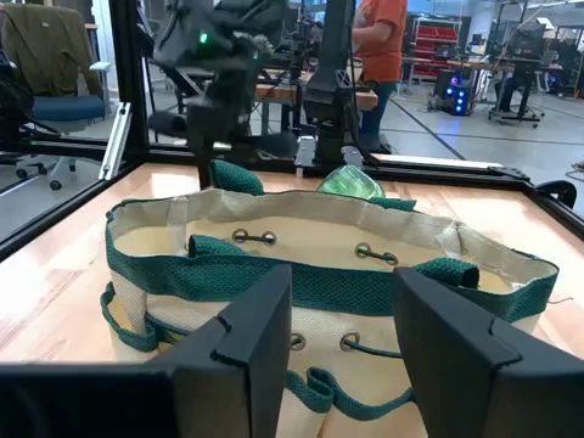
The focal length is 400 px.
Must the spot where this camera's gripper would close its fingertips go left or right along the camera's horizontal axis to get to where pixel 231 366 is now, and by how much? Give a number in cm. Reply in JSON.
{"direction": "left", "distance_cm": 2.4}

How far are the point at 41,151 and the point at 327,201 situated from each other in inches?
28.95

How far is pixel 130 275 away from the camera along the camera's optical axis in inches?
6.87

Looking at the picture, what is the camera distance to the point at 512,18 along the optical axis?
4.449 meters

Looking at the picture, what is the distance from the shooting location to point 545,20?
440.2 cm

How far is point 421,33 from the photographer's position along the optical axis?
4.737 metres

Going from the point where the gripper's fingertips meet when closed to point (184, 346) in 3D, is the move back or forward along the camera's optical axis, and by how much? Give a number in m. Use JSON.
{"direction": "back", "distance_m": 0.044}

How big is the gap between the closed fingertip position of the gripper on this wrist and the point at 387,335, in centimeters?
7.2

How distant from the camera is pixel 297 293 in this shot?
0.556 ft

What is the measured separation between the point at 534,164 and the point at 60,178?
12.107 feet

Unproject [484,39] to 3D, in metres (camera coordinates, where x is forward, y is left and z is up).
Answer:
(4.597, -2.308, 2.146)

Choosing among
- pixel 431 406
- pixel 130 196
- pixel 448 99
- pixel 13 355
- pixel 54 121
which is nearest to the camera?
pixel 431 406

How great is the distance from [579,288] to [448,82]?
5097 millimetres

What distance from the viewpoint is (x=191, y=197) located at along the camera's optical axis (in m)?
0.224

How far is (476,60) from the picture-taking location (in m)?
4.688

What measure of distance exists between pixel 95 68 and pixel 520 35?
14.957 ft

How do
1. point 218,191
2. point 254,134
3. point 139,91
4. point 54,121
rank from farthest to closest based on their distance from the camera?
point 54,121, point 139,91, point 254,134, point 218,191

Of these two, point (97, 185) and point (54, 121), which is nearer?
point (97, 185)

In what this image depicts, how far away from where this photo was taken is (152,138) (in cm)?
78.9

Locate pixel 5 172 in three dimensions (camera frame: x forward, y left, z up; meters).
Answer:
(2.957, 2.085, 0.341)

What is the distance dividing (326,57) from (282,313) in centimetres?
65.3

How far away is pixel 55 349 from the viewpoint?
314mm

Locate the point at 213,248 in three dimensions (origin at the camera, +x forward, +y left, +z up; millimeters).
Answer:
(173, 34, -13)

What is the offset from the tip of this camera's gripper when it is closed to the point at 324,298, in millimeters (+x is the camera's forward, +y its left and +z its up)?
(60, 2, -16)

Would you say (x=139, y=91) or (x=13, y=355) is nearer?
(x=13, y=355)

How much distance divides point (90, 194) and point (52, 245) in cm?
15.6

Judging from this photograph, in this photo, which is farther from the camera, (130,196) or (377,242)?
(130,196)
